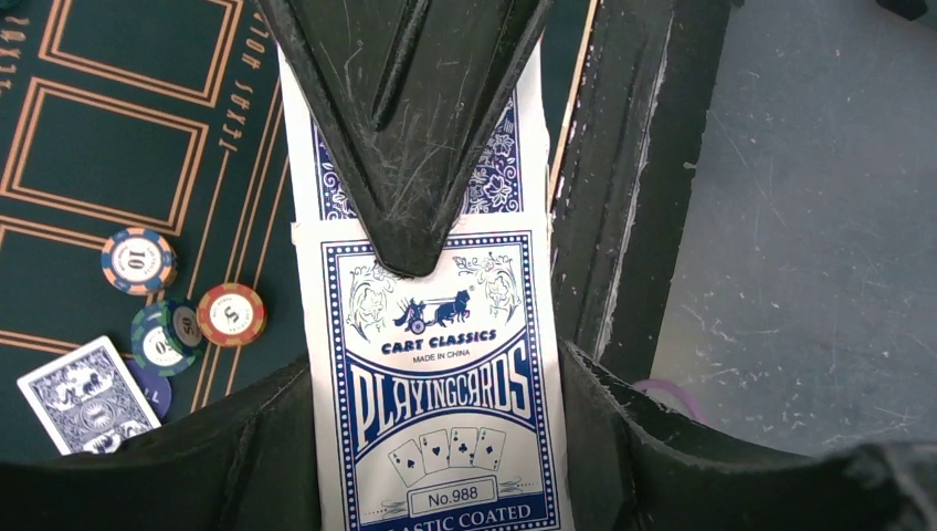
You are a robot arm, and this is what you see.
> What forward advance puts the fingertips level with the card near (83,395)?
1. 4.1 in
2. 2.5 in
2
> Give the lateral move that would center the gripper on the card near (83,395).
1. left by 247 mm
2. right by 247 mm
1
